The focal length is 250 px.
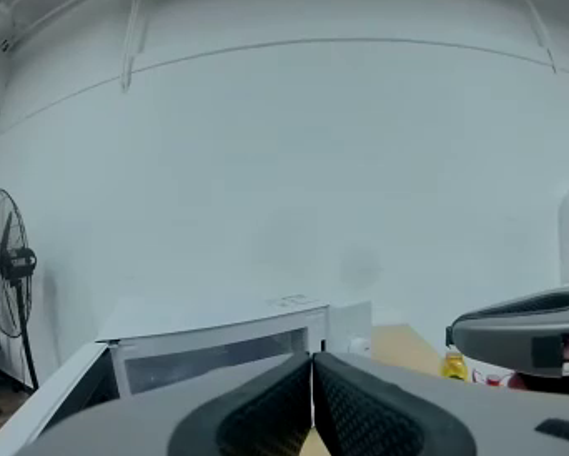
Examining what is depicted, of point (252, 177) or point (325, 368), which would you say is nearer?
point (325, 368)

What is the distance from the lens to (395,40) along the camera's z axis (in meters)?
1.042

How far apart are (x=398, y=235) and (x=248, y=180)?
686 millimetres

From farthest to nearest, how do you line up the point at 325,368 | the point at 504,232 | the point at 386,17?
the point at 386,17 → the point at 504,232 → the point at 325,368

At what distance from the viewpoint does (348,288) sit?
39.54 inches

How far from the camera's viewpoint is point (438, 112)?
3.265ft

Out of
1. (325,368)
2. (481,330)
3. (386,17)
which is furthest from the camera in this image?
(386,17)

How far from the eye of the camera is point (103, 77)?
48.84 inches

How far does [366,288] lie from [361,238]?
212mm

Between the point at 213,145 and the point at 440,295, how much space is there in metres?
1.217

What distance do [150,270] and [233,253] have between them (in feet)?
1.416

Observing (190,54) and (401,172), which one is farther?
(190,54)

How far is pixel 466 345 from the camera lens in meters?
0.127

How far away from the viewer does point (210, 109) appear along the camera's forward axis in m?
1.135

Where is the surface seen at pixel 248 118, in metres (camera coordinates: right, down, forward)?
(-0.169, -0.503, 1.106)

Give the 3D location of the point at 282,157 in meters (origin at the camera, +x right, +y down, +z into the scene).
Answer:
(-0.013, -0.310, 1.075)

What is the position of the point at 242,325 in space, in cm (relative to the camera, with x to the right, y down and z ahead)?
(-6.1, 13.7, 34.0)

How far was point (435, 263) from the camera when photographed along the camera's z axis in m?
0.959

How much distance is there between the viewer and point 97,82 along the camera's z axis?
1.245 metres

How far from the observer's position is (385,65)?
1041 millimetres

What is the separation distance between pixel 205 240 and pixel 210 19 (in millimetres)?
1255

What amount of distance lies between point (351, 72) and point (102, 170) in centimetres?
137.4
